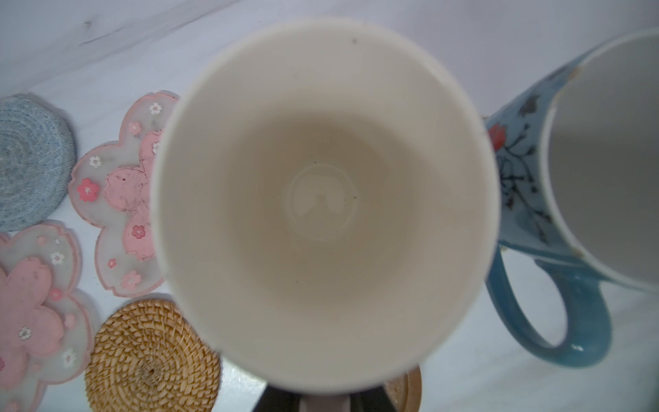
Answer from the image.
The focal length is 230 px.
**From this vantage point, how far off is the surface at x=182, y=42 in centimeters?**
19.8 centimetres.

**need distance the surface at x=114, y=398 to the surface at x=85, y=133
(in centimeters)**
20.3 centimetres.

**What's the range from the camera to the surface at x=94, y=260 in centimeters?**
18.9 centimetres.

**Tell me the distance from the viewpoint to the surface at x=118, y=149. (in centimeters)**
19.4 centimetres.

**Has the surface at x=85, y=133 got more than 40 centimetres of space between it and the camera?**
Nope.

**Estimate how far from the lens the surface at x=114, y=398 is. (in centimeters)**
18.1 centimetres.

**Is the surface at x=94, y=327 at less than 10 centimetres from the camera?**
Nope.

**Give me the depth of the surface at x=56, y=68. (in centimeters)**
20.1 centimetres.

